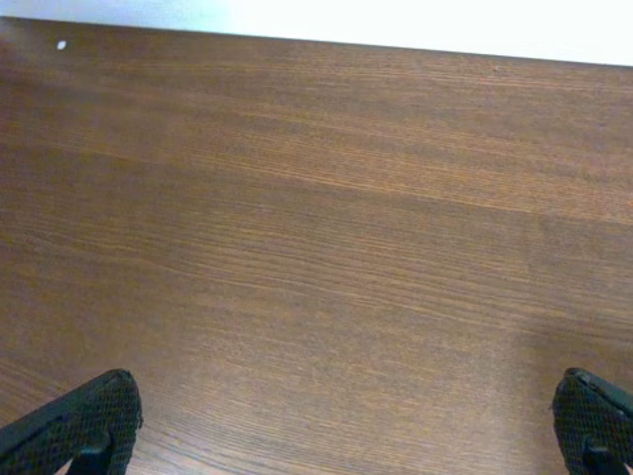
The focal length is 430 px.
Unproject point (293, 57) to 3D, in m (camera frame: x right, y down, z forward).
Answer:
(-0.023, -0.184, 0.440)

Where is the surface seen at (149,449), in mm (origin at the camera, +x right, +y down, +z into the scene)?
(-149, 190, 396)

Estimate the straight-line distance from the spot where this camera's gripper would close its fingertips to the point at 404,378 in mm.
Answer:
289

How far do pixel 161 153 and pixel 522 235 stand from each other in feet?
1.176

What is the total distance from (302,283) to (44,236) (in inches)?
10.84

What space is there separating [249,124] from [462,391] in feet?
1.044

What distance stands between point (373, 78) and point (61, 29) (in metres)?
0.362

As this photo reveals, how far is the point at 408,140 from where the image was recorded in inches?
15.73

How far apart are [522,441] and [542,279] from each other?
13.5cm

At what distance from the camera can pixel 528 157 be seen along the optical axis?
374 millimetres

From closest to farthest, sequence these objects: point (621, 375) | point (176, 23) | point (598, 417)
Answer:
point (598, 417) < point (621, 375) < point (176, 23)

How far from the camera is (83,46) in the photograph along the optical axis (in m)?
0.494

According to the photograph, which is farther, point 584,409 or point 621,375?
point 621,375

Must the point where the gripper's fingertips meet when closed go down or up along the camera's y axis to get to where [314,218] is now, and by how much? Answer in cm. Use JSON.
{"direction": "up", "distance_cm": 5.2}

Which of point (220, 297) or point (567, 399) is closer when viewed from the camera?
point (567, 399)

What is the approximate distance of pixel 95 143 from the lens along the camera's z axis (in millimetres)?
467

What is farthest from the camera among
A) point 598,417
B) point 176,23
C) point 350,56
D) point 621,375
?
point 176,23

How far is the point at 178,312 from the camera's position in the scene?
1.358ft

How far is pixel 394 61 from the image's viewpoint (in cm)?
41.7

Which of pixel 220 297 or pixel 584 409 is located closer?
pixel 584 409

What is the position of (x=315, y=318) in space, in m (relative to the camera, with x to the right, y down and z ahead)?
(0.000, 0.073, 0.386)

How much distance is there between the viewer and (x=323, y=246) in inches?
15.63

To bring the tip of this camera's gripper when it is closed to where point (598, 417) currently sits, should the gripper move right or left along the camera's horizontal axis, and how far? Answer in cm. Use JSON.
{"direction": "right", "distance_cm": 4.6}

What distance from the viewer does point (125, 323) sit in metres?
0.422

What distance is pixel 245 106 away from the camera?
0.440 m

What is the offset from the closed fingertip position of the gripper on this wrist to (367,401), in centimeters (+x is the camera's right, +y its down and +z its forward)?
(3.7, 10.7, 27.0)

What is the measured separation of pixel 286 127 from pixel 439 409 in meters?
0.296
